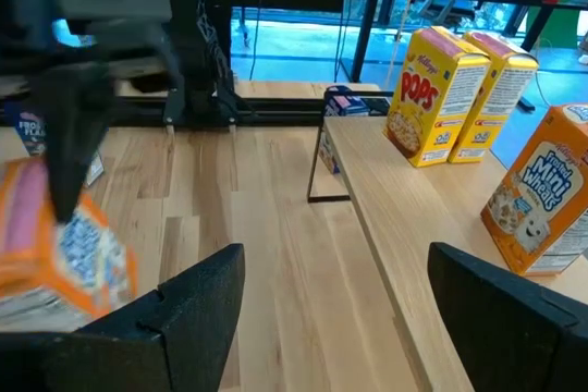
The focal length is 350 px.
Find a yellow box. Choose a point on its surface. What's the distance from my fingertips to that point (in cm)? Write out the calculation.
Where the fingertips would meet: pixel (341, 255), depth ~ 10.9 cm
Yellow box: pixel (514, 64), depth ~ 32.0 cm
Forward = object depth - fingertip depth = 32.0 - 10.9 = 21.1 cm
Right of the fingertips ~ 17.9 cm
Down from the fingertips ~ -13.8 cm
Straight-line distance = sqrt(forward**2 + right**2 + down**2) = sqrt(21.1**2 + 17.9**2 + (-13.8)**2) = 30.9 cm
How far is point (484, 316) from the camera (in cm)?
7.8
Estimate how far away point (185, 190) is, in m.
0.527
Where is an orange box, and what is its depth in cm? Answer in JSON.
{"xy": [45, 272], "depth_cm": 16.5}
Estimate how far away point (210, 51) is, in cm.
55.8
